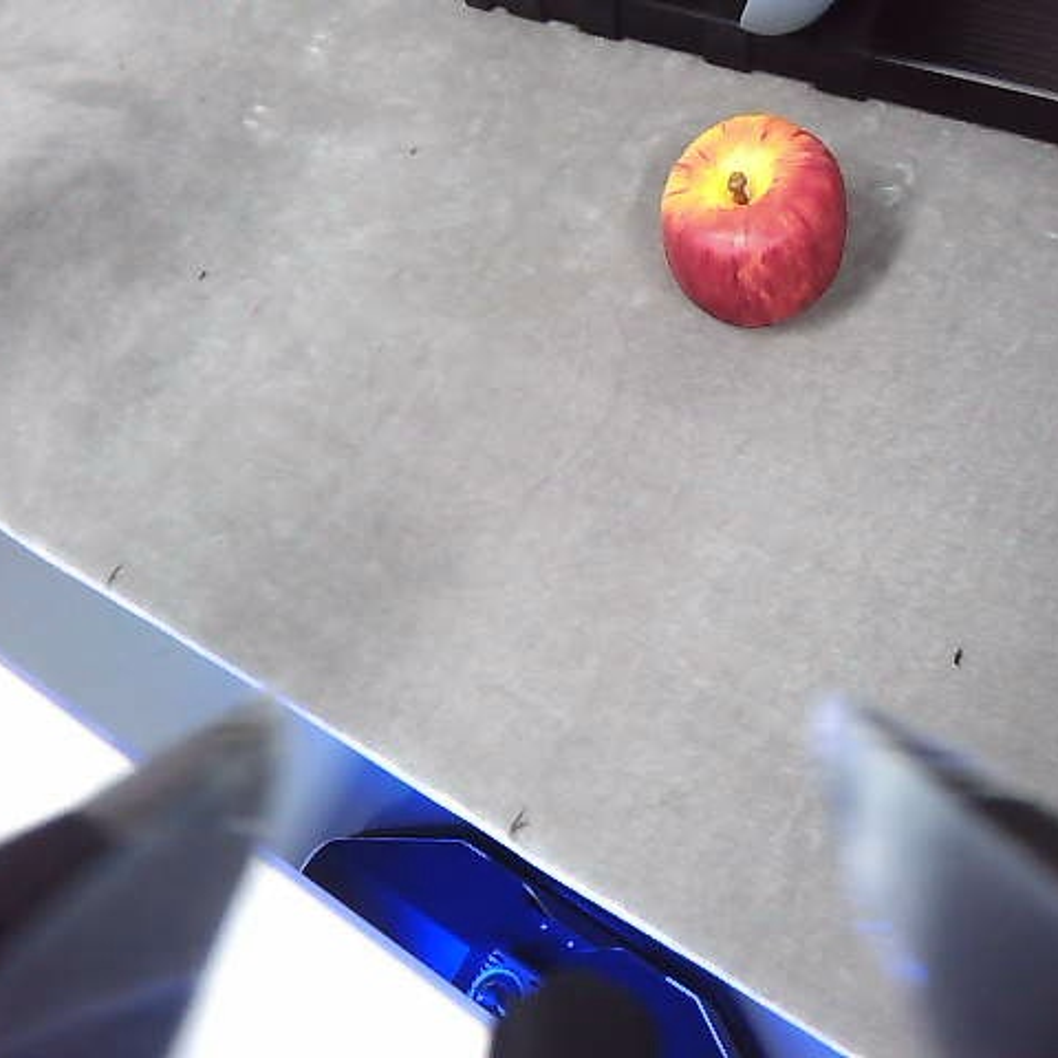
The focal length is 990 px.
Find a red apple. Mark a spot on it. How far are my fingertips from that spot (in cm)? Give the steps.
Where the fingertips would meet: at (556, 717), depth: about 13.4 cm
Red apple: at (754, 221), depth: about 35.3 cm
Ahead = object depth - fingertip depth = 35.3 - 13.4 = 21.9 cm
Right of the fingertips: about 7.0 cm
Down from the fingertips: about -13.4 cm
Total distance = sqrt(ahead^2 + right^2 + down^2) = sqrt(21.9^2 + 7.0^2 + (-13.4)^2) = 26.6 cm
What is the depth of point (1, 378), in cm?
50.5
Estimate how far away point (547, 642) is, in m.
0.380
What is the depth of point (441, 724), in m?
0.378
